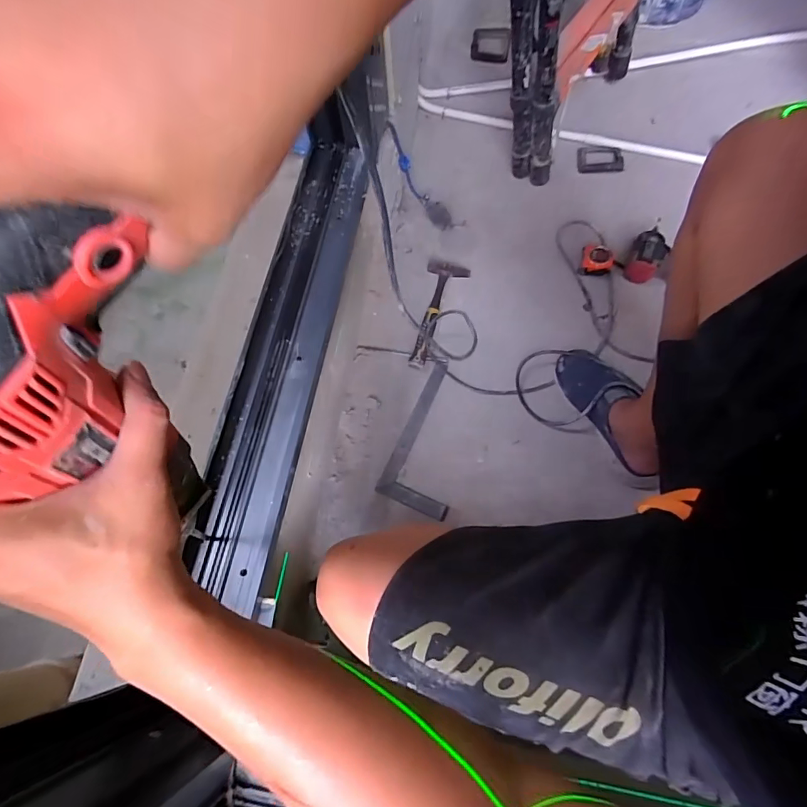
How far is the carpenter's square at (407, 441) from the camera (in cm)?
89.2
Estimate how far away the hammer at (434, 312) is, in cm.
95.9
